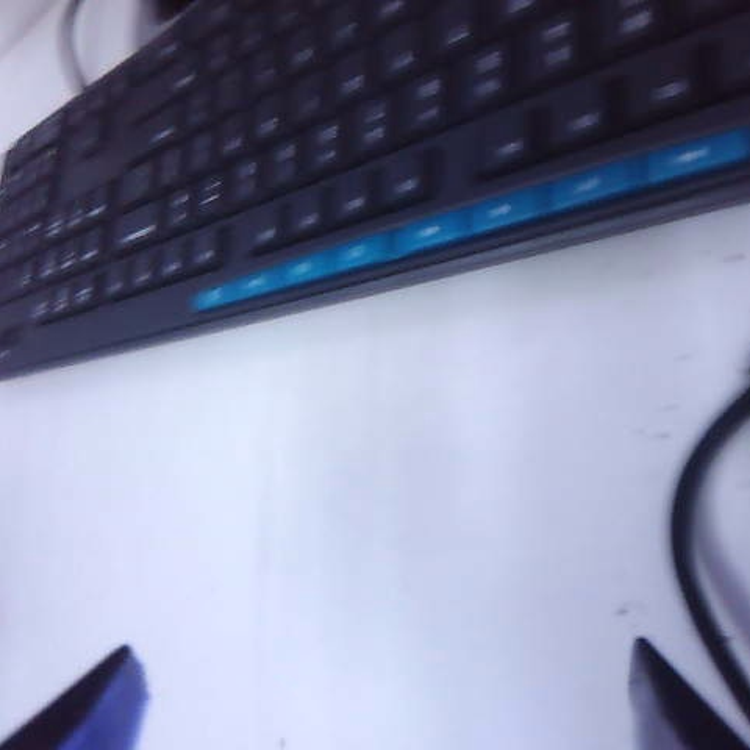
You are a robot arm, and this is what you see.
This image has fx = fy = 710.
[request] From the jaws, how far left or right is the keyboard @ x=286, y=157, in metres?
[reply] left: 0.047
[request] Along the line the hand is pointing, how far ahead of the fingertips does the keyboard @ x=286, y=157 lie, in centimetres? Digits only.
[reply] 15.8
